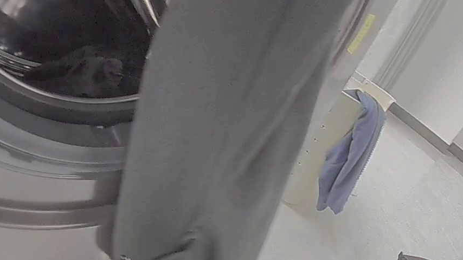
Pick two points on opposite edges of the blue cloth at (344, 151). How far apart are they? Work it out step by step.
Real span: about 8.9 cm
Edge pixels: (331, 147), (368, 159)
Span in the image = sqrt((368 - 331)^2 + (159 - 147)^2) = 39 px
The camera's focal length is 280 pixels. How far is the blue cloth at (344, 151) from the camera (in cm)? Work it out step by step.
Distance from the camera = focal length * real span / span in the image = 280 * 8.9 / 39 = 63.9 cm
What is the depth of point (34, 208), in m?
0.202
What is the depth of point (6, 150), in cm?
15.3
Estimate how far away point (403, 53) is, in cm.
209.3
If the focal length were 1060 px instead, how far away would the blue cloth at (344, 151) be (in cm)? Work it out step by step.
Distance from the camera = focal length * real span / span in the image = 1060 * 8.9 / 39 = 241.9 cm
